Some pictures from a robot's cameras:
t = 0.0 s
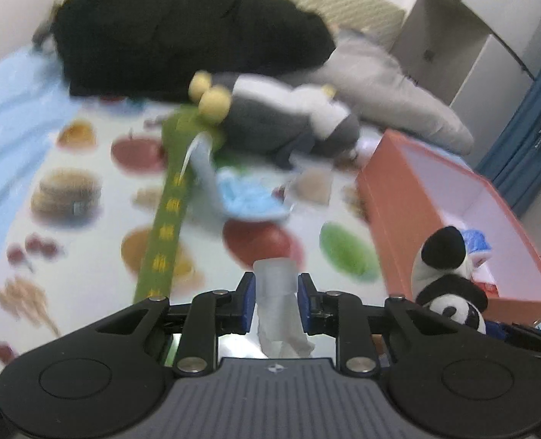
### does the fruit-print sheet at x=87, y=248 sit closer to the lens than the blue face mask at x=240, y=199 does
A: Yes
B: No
A

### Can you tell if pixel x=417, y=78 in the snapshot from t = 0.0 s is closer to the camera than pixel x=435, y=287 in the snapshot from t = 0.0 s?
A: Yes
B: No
B

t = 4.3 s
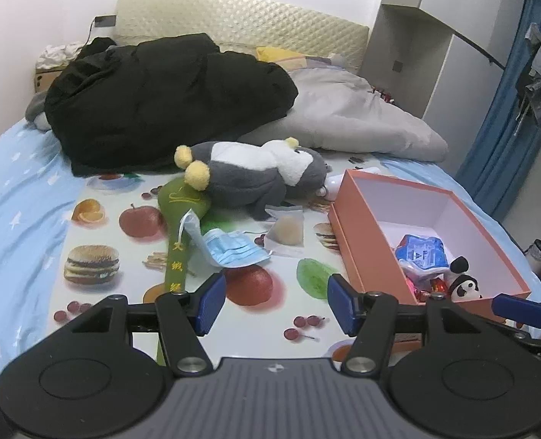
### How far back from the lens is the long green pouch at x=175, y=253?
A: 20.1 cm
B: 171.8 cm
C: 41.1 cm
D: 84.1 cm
C

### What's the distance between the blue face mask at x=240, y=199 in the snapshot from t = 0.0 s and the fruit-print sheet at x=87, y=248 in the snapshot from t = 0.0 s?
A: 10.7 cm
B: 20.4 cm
B

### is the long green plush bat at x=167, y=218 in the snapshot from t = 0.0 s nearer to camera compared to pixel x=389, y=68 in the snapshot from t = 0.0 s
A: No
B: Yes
B

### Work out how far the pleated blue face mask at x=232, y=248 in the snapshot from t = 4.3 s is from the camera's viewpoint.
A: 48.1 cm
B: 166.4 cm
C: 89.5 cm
A

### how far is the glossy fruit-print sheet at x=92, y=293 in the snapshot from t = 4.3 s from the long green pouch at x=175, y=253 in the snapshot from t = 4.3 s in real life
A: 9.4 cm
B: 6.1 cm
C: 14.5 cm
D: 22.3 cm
C

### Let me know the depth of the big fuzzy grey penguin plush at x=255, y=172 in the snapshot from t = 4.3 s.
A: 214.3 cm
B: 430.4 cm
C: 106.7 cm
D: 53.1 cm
D

